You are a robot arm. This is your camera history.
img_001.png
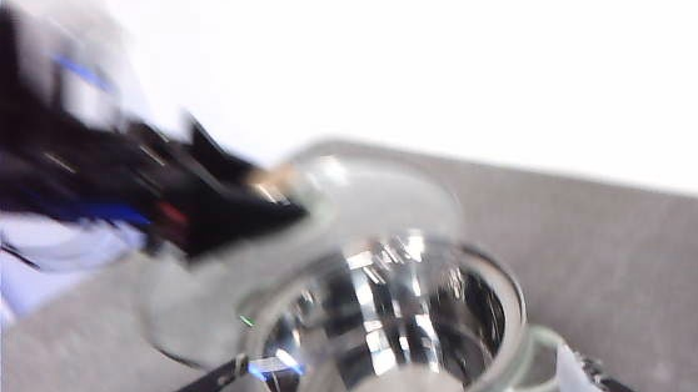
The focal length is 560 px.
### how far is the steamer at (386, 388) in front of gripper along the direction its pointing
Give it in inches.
Around 13.7 in forward.

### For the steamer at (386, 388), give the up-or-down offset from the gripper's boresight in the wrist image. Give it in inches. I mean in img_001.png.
9.4 in down relative to the gripper axis.

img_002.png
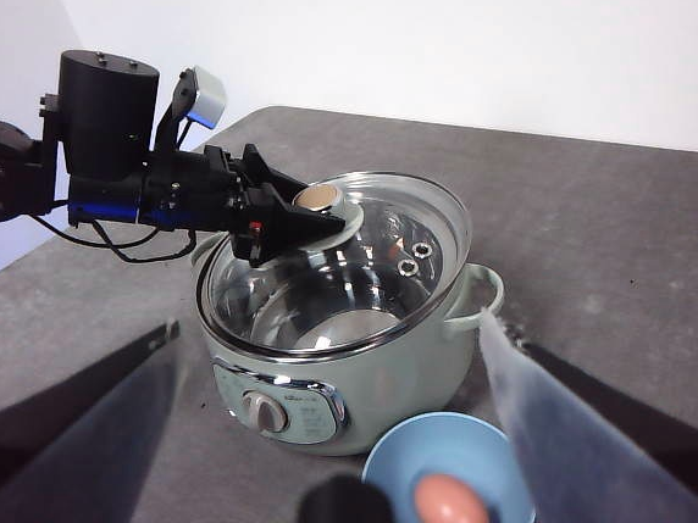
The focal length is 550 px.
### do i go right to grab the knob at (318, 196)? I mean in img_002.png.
no

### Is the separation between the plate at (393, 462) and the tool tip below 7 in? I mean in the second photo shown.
no

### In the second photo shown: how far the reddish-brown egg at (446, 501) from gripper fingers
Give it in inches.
12.4 in in a straight line.

